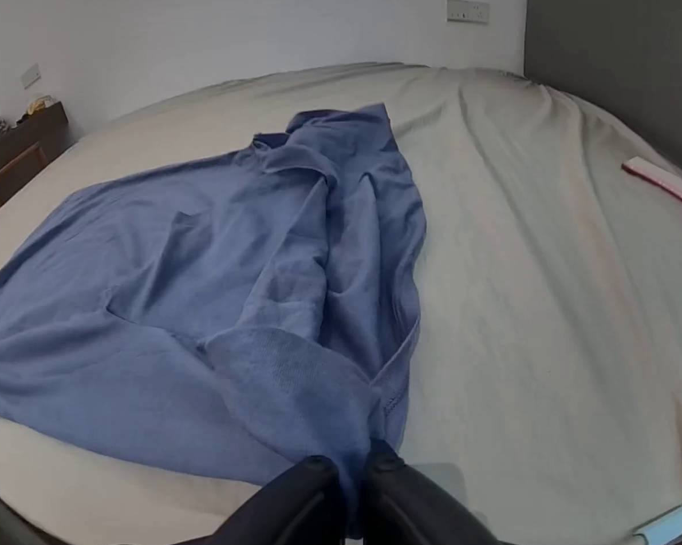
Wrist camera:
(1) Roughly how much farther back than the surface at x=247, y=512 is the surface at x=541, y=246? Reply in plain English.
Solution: The difference in camera distance, the surface at x=541, y=246 minus the surface at x=247, y=512, is 186 mm.
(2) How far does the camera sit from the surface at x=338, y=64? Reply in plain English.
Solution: The picture puts the surface at x=338, y=64 at a depth of 1181 mm.
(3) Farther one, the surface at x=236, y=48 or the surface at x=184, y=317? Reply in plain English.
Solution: Of the surface at x=236, y=48 and the surface at x=184, y=317, the one sitting further away is the surface at x=236, y=48.
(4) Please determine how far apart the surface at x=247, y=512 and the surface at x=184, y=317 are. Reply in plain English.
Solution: Taking depth into account, the surface at x=247, y=512 and the surface at x=184, y=317 are 171 mm apart.
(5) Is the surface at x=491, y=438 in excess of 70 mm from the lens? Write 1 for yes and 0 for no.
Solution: 1
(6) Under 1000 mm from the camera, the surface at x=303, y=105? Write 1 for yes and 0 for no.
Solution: 1
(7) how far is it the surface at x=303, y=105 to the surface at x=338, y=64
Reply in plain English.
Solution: The 3D distance between the surface at x=303, y=105 and the surface at x=338, y=64 comes to 709 mm.
